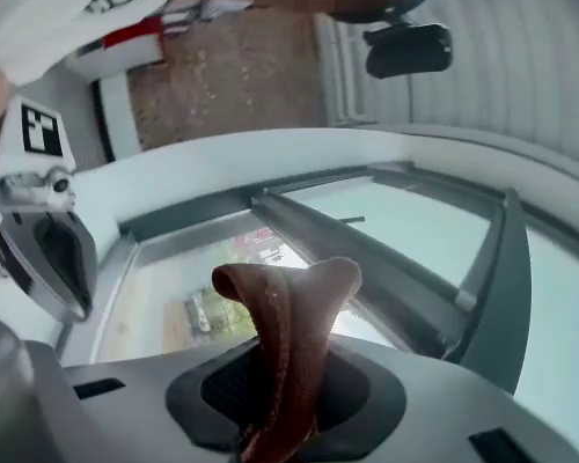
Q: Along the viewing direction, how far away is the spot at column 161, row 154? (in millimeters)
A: Its depth is about 621 millimeters.
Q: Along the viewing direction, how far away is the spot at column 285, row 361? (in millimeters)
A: Its depth is about 72 millimeters.
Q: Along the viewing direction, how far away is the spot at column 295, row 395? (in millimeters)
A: Its depth is about 66 millimeters.
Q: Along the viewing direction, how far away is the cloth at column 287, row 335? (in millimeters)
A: Its depth is about 75 millimeters.
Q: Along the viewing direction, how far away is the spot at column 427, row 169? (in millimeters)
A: Its depth is about 1332 millimeters.
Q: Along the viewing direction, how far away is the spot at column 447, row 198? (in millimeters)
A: Its depth is about 711 millimeters.
